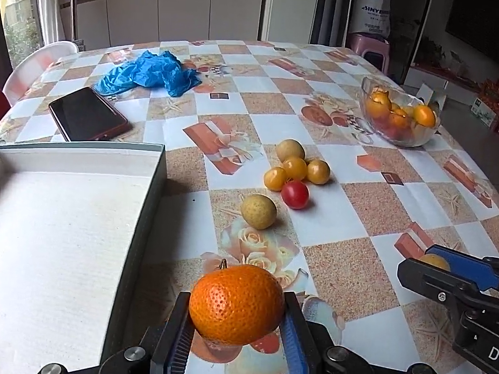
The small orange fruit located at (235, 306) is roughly 4 cm across.
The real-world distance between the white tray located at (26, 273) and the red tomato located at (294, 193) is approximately 22 cm.
